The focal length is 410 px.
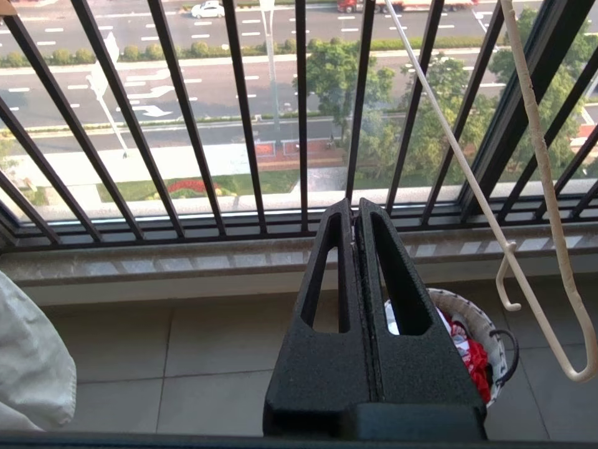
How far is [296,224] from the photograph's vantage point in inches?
52.38

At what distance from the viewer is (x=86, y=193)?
4.068ft

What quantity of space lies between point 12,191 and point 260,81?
77.9 cm

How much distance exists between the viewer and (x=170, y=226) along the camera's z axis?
52.23 inches

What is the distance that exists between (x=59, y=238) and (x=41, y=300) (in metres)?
0.308

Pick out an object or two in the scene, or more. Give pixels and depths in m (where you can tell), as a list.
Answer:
- hanger (549, 201)
- basket (483, 323): 1.117 m

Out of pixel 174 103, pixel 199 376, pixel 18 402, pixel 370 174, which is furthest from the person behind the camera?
pixel 199 376

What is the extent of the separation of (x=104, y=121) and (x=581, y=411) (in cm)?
166.5

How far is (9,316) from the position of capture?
72.4 cm

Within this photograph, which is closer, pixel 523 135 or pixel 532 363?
pixel 523 135

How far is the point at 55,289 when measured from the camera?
141.4 centimetres

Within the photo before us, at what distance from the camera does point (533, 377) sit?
133.1 cm

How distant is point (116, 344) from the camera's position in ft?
4.828

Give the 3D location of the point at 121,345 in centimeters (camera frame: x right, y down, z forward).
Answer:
(-63.2, 43.0, 146.9)

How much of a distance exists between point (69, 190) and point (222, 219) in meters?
0.439

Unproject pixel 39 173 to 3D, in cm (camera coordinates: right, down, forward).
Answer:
(-71.6, -14.2, 115.4)

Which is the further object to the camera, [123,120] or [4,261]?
[4,261]

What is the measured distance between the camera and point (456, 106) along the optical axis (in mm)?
949
